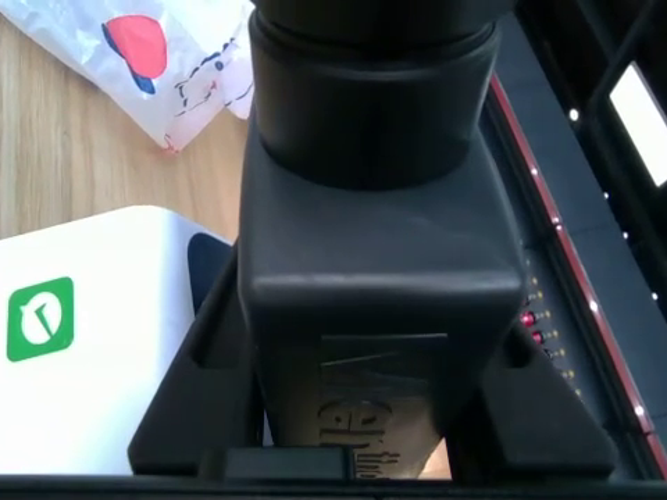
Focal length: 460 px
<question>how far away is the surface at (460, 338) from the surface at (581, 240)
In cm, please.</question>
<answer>247.0</answer>
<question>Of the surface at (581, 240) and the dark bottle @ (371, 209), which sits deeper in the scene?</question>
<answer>surface at (581, 240)</answer>
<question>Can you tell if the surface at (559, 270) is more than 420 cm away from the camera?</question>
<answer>No.</answer>
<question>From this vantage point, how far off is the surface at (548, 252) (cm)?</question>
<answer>222.6</answer>
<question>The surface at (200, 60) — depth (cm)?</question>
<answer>21.0</answer>
